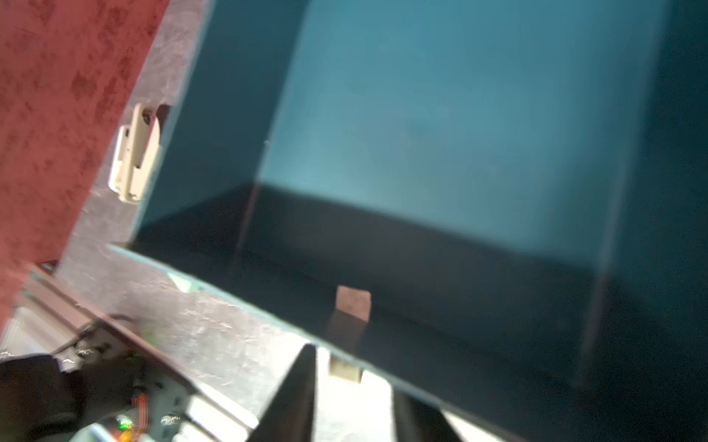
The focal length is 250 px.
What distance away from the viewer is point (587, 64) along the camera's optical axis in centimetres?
10.8

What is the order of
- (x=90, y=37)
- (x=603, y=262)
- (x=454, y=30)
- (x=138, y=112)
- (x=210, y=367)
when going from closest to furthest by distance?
(x=603, y=262), (x=454, y=30), (x=210, y=367), (x=138, y=112), (x=90, y=37)

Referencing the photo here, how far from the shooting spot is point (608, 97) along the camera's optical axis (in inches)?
4.14

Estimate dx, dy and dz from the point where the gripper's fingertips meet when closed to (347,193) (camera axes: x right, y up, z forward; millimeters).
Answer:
(-2, 63, 40)

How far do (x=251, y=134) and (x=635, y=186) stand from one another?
175mm

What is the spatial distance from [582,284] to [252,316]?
0.31 meters

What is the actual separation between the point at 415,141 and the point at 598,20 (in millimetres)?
91

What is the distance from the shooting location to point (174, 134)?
0.354 feet

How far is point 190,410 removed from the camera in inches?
12.11

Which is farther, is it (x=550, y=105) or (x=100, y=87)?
(x=100, y=87)

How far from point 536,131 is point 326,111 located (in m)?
0.10

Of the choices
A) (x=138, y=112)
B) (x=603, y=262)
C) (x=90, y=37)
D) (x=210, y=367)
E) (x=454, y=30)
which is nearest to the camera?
(x=603, y=262)

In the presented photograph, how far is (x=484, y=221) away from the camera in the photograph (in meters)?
0.11

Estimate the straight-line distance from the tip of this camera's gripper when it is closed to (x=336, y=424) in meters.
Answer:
0.22

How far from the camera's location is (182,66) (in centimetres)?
43.2

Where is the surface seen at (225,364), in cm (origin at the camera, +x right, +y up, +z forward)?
(-15.4, -17.1, 30.7)

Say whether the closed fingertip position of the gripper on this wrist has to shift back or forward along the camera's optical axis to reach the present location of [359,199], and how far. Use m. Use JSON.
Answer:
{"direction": "forward", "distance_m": 0.037}

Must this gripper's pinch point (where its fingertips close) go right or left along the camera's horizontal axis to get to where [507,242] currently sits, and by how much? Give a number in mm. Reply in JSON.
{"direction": "right", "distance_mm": 69}

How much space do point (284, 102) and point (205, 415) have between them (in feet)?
1.16

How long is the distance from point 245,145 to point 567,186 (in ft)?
0.52

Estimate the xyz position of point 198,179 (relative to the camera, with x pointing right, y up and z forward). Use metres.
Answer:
(-0.075, 0.017, 0.122)

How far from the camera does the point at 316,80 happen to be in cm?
14.6

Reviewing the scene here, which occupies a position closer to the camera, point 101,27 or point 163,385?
point 163,385

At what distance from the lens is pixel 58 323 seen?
1.315 ft

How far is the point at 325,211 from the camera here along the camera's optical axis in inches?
5.40

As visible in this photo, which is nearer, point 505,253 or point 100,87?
point 505,253

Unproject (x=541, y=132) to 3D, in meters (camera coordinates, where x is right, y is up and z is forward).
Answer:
(0.086, 0.035, 0.111)
